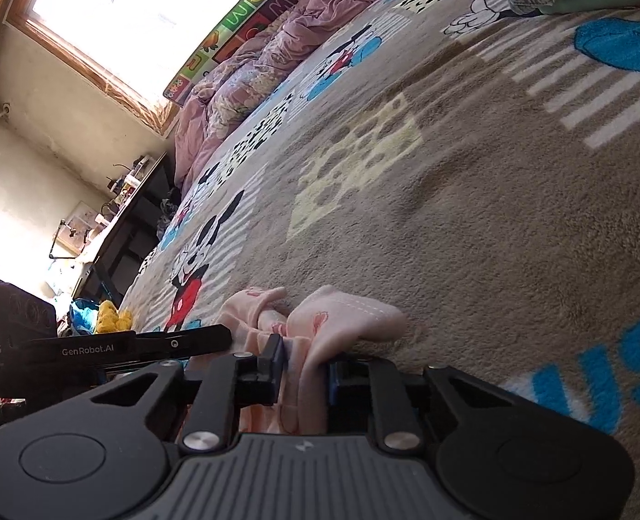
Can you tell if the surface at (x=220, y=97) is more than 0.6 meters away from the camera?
yes

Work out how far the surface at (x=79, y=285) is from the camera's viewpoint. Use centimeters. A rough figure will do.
131 centimeters

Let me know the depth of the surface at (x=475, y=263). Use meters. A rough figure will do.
0.14 meters

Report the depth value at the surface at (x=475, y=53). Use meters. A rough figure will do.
0.24 meters

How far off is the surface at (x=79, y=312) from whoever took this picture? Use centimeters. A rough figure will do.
120 centimeters

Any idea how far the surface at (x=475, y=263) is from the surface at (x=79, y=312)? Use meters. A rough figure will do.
1.55 meters

